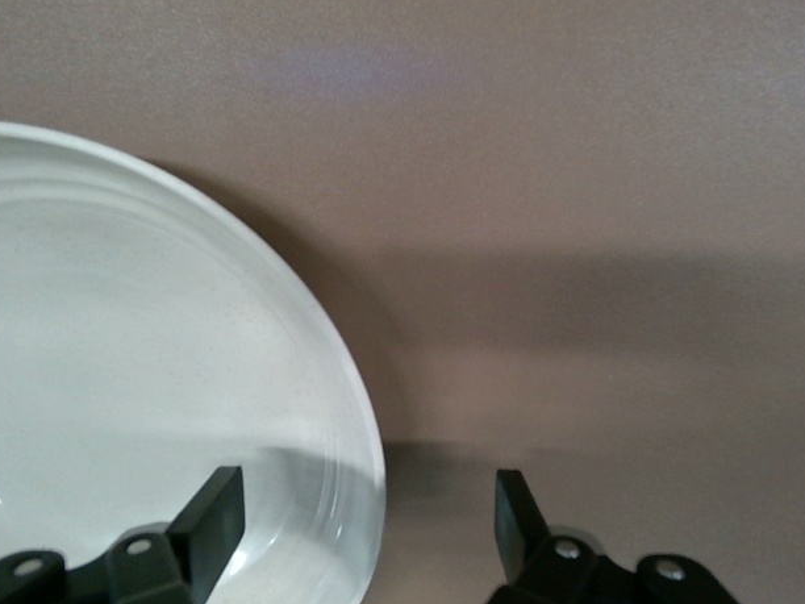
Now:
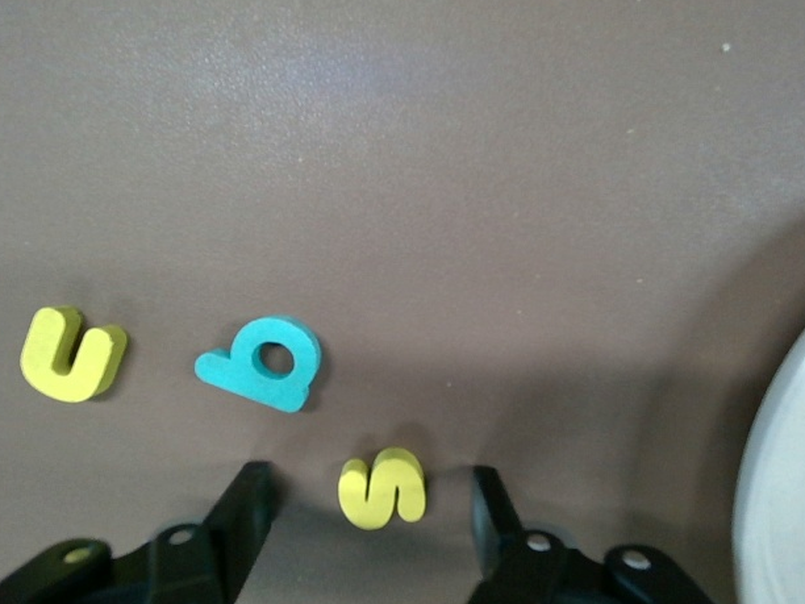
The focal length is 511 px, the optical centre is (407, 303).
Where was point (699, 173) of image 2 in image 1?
out of view
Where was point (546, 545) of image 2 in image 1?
on the gripper
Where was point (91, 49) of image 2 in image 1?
out of view
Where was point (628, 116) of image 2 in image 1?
out of view
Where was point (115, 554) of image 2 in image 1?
on the gripper
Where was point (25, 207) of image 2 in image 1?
out of view
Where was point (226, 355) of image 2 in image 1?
out of view
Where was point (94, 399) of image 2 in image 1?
out of view
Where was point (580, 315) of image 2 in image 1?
out of view
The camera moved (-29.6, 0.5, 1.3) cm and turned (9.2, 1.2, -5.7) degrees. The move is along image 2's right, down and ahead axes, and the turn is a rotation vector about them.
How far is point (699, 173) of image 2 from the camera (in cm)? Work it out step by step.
Match in image 1: out of view, so can't triangulate
Depth by eye ≈ 14.0 cm
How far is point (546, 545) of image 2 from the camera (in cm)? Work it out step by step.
Match in image 1: it moves with the camera, so can't triangulate
Depth by eye ≈ 11.0 cm
